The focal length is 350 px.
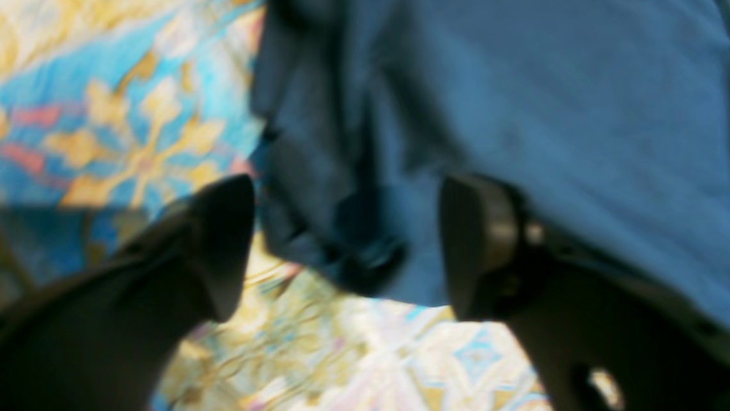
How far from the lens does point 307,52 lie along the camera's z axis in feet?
0.506

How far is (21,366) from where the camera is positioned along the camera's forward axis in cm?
4.7

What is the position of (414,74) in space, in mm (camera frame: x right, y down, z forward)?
(22, -58, 157)

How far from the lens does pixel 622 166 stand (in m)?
0.212

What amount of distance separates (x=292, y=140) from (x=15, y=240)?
102 millimetres

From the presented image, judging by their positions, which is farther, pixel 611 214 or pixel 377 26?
pixel 611 214

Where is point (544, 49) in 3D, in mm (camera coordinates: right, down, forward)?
(97, -84, 191)

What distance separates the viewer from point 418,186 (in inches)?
6.15

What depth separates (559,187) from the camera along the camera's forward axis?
0.192 metres

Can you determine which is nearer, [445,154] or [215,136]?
[215,136]

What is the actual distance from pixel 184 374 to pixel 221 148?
0.092m

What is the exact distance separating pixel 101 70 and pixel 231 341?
114mm

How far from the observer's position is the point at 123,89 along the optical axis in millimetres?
126

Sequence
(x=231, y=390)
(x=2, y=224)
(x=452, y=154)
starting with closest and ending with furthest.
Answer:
(x=2, y=224)
(x=231, y=390)
(x=452, y=154)

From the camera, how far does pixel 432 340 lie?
0.607 ft

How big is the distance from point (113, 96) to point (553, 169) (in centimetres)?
20.6

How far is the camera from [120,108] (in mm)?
125

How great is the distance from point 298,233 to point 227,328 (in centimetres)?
4.8

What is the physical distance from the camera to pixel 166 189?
0.131m

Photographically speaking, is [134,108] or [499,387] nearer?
[134,108]

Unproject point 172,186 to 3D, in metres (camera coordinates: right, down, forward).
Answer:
(-0.074, -0.007, 0.132)

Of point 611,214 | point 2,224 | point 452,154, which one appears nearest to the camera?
point 2,224

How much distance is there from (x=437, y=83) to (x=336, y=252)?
0.090 meters
